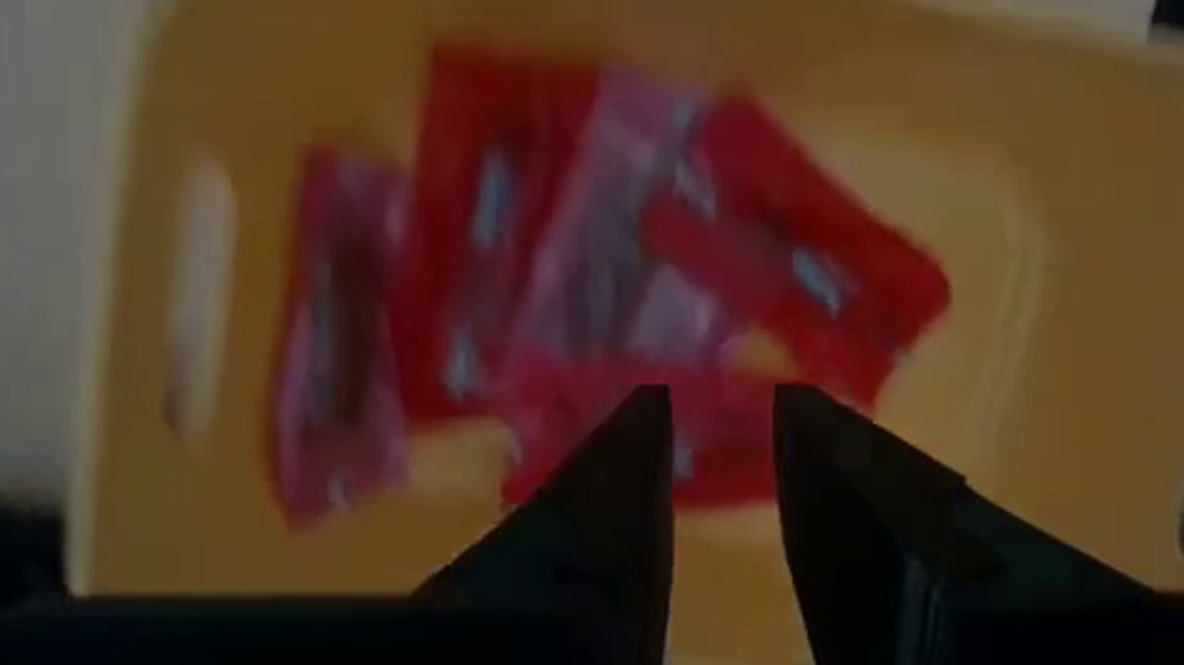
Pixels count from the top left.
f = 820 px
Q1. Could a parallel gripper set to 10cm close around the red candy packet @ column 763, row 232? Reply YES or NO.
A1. YES

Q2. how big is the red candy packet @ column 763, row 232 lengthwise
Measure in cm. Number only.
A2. 9.9

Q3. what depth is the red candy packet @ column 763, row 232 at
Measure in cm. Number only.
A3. 26.7

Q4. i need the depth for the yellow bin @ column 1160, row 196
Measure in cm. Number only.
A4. 22.6

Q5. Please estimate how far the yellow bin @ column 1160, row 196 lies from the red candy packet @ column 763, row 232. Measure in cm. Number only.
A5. 11.3

